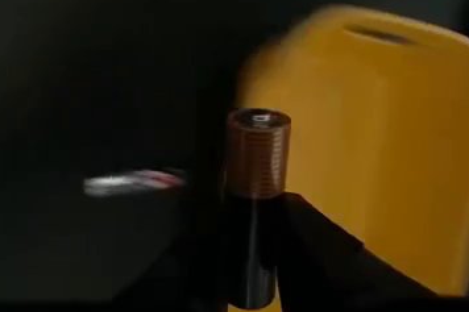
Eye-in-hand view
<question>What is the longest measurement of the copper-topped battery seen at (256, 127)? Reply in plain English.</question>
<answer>Roughly 1.9 cm at its longest.</answer>
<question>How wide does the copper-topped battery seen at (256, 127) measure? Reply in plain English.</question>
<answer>About 1.3 cm.</answer>
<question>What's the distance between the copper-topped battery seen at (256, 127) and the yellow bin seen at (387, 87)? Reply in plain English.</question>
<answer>Looks like 15.7 cm.</answer>
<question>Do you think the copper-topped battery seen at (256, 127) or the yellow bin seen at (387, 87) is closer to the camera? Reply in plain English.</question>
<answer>The copper-topped battery is in front.</answer>
